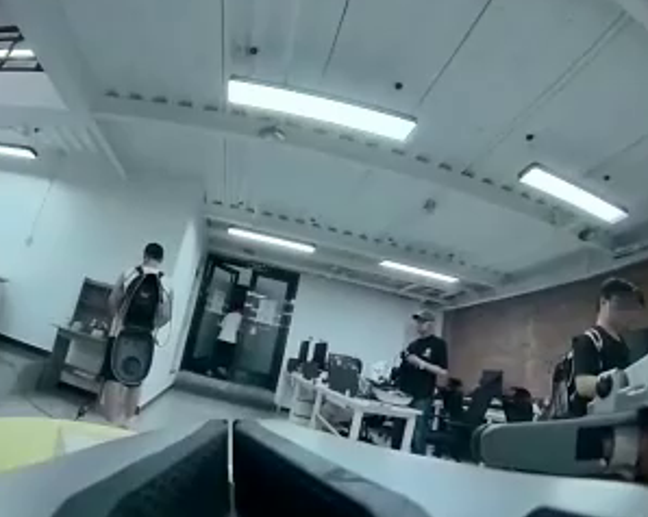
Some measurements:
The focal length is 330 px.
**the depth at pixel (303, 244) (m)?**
Around 4.62 m

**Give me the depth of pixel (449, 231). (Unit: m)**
Around 4.40 m

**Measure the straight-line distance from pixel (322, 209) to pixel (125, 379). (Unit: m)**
Around 3.08 m

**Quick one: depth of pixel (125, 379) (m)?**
Around 2.37 m

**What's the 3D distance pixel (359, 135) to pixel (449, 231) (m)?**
Around 2.13 m

